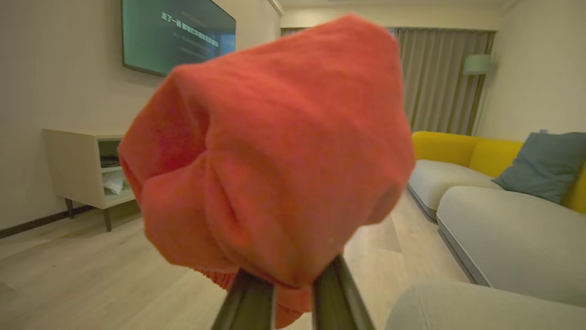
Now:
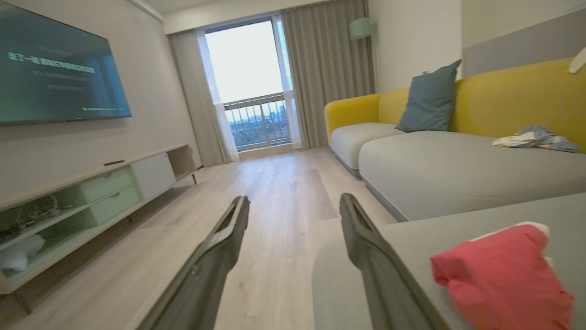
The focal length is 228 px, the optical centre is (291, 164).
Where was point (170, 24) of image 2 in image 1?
[287, 19]
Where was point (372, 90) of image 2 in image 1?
[469, 132]
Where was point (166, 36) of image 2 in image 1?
[280, 30]
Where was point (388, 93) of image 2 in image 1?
[490, 140]
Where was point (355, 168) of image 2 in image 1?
[432, 208]
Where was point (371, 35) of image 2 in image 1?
[486, 74]
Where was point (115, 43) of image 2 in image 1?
[240, 25]
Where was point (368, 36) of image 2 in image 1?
[482, 75]
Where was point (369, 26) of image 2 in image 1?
[487, 64]
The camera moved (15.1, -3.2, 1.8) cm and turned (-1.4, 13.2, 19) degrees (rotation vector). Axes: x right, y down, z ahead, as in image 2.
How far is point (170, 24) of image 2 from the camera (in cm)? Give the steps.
Same point in image 1: (287, 19)
Lens distortion: small
Without the rotation = (287, 19) rotated by (1.4, -13.2, -19) degrees = (181, 21)
Parallax in x = 181 - 170 = 11 px
Pixels from centre = 181 - 291 = -110 px
Depth = (focal length * move right - pixels from centre * move ahead) / parallax = (228 * 15.1 - (-110) * 1.8) / 11 = (3442.8 - (-198)) / 11 = 3640.8 / 11 = 331.0 cm
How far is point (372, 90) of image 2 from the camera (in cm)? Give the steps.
Same point in image 1: (469, 132)
Lens distortion: small
Without the rotation = (469, 132) rotated by (1.4, -13.2, -19) degrees = (380, 89)
Parallax in x = 380 - 372 = 8 px, too small to triangulate
Depth by eye ~ 365.4 cm
